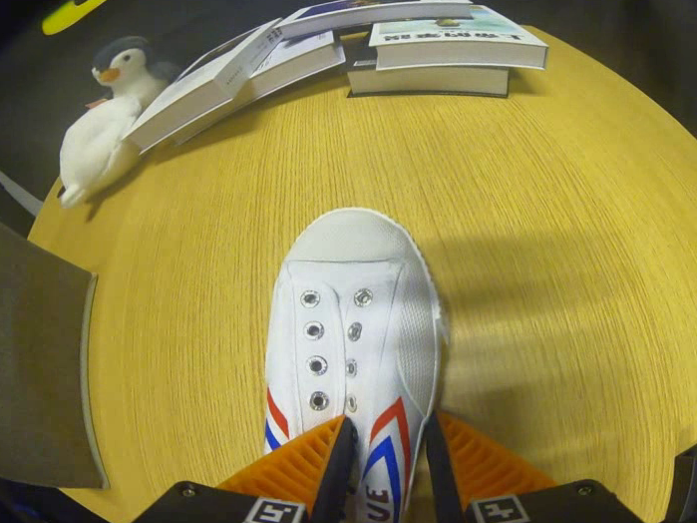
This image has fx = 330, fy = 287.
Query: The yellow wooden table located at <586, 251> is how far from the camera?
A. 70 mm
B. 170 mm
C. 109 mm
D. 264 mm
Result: B. 170 mm
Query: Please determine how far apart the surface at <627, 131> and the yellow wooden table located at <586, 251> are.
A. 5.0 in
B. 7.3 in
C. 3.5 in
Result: B. 7.3 in
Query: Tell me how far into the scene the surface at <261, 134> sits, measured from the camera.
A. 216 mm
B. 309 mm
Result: B. 309 mm
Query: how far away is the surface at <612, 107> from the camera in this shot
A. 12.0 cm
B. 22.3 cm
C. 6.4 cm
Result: B. 22.3 cm
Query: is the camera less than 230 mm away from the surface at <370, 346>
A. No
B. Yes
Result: B. Yes
